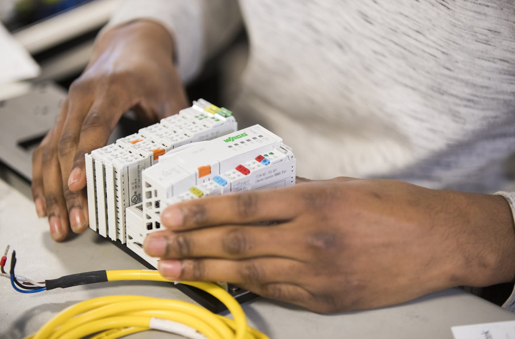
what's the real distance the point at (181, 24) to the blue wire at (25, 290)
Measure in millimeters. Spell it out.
Two hundred seventy-six millimetres

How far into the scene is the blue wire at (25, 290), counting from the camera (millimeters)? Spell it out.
Four hundred five millimetres

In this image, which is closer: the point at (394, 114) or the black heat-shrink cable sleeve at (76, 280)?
The black heat-shrink cable sleeve at (76, 280)

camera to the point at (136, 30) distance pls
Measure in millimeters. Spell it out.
Five hundred seventy-six millimetres

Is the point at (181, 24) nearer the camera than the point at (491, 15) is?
No

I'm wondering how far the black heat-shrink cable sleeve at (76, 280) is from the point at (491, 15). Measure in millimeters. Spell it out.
Two hundred eighty-eight millimetres

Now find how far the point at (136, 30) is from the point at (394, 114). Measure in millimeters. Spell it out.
Two hundred six millimetres

